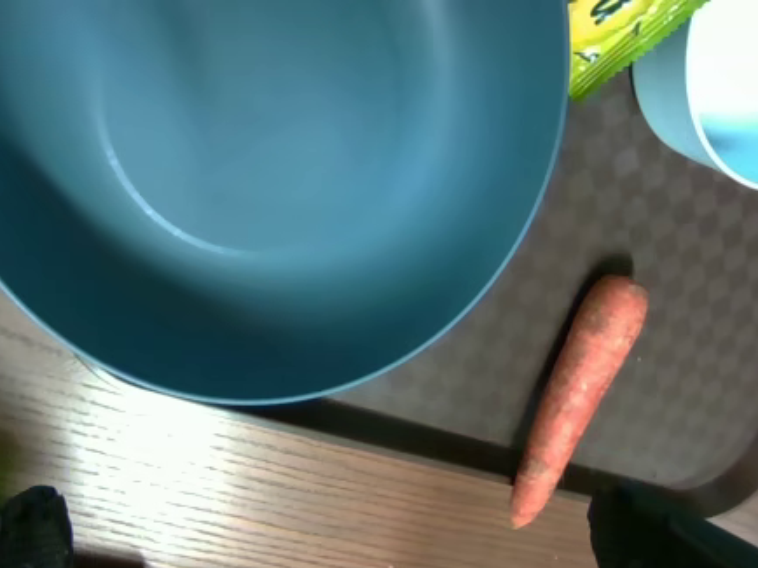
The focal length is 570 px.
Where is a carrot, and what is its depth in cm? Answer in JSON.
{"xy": [606, 325], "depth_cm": 26.1}
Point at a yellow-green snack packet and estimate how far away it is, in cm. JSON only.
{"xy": [619, 27], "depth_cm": 20.2}
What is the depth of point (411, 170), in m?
0.233
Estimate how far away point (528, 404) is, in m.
0.298
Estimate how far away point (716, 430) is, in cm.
33.3
